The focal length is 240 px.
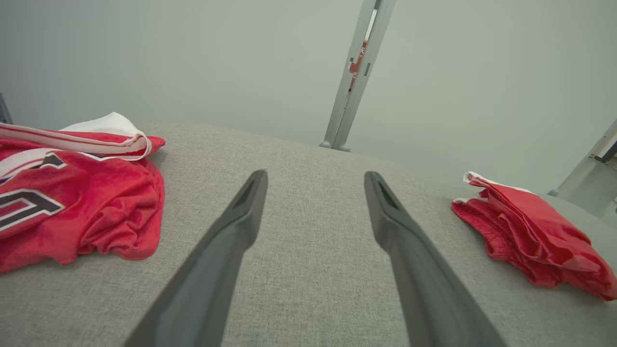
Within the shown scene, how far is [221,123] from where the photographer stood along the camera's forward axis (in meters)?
0.722

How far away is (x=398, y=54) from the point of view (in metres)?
0.645

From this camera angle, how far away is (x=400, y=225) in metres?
0.077

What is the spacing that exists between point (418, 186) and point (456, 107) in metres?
0.500

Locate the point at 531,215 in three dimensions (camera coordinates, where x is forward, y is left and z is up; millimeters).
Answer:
(276, -271, -60)

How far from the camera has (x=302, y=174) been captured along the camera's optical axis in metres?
0.332

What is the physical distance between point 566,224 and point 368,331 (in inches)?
11.72

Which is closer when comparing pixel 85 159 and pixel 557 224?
pixel 85 159

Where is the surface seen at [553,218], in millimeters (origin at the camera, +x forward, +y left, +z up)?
(282, -308, -66)

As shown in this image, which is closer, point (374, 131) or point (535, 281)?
point (535, 281)

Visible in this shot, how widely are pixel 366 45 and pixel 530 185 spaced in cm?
88.9

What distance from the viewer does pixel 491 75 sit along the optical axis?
68.5 cm

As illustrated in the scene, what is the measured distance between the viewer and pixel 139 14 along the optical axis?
0.562 metres

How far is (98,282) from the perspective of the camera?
0.163 m

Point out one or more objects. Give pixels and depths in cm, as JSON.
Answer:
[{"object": "jersey", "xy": [87, 207], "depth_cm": 18.3}, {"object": "folded garment", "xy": [530, 236], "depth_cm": 24.6}]

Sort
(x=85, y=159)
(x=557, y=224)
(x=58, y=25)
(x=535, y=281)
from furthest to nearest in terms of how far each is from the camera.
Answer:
1. (x=58, y=25)
2. (x=557, y=224)
3. (x=535, y=281)
4. (x=85, y=159)

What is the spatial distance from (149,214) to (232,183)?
0.092 metres

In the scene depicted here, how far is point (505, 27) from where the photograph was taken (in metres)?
0.617
